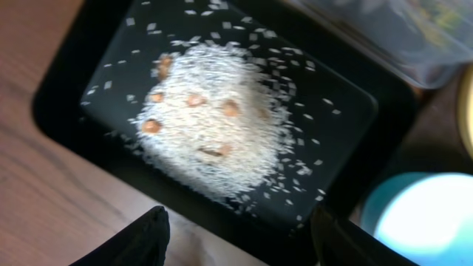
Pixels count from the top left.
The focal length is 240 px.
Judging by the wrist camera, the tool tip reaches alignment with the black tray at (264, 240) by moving down.
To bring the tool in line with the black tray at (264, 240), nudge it right.
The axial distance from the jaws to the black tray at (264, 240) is 9.5 cm.
